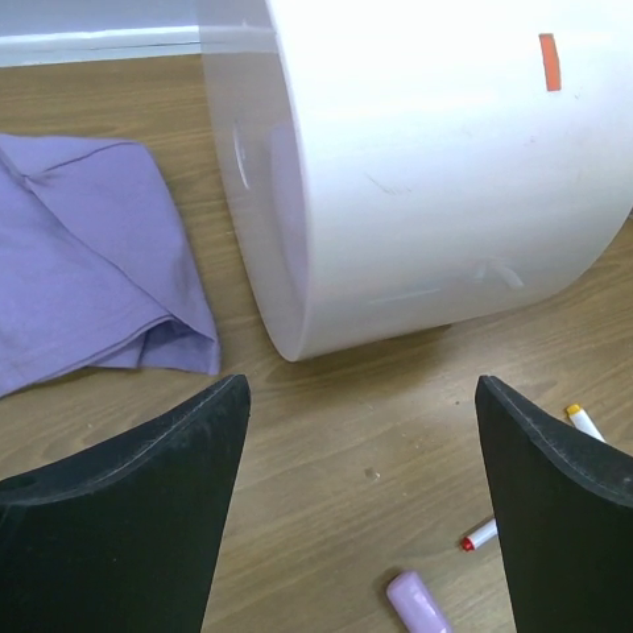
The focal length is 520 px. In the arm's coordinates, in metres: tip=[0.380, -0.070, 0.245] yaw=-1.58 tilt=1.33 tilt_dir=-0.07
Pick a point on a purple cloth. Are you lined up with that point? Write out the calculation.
Purple cloth: at (79, 276)
Going straight down, the gripper lands at: (288, 491)
Error right in the picture ≈ -0.147 m
Error up in the picture ≈ 0.121 m
Picture right, in the arm's axes = (cos(yaw), sin(yaw)) = (cos(-1.58), sin(-1.58)) = (-0.009, -1.000)
Picture up, in the arm's axes = (-sin(yaw), cos(yaw)) = (1.000, -0.009)
Move = error right × picture right + error up × picture up = -0.147 × (-0.009, -1.000) + 0.121 × (1.000, -0.009) = (0.122, 0.146) m
Target = tip + move = (0.380, -0.070) + (0.122, 0.146) = (0.502, 0.076) m
Distance to move = √(0.122² + 0.146²) = 0.190 m
Lined up (within 0.02 m)? 0.190 ≥ 0.02, so no
